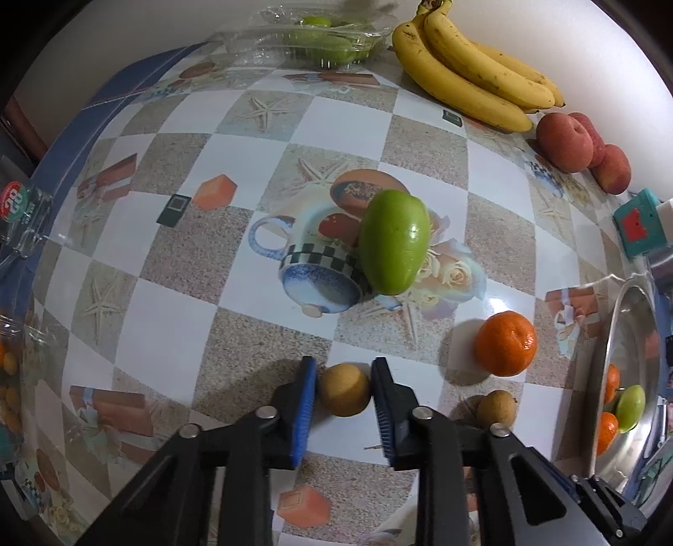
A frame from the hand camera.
est. distance the spot at column 539, row 444 to the green fruit at column 395, row 241: 18.2 cm.
the spot at column 509, row 163/the green fruit at column 395, row 241 closer to camera: The green fruit at column 395, row 241.
the spot at column 141, row 258 depth from viewpoint: 13.4 cm.
depth reading for the orange at column 506, row 344: 11.1 cm.
sensor-to-small tan fruit at column 344, row 389 distance: 10.9 cm.
